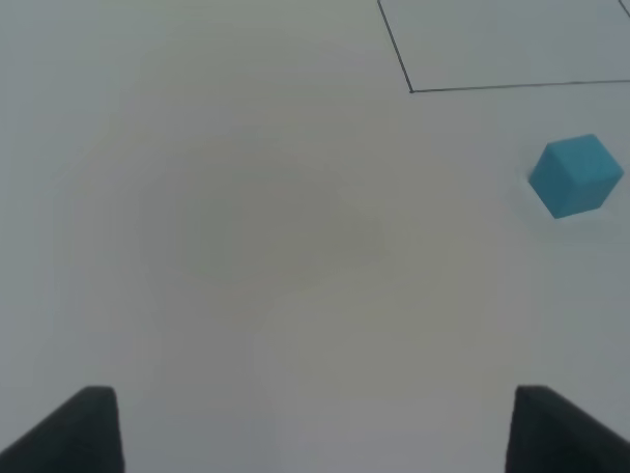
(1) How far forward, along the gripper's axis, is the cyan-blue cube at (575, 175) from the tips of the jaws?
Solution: 31.9 centimetres more.
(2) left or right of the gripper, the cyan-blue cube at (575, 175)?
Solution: Right for the cyan-blue cube at (575, 175).
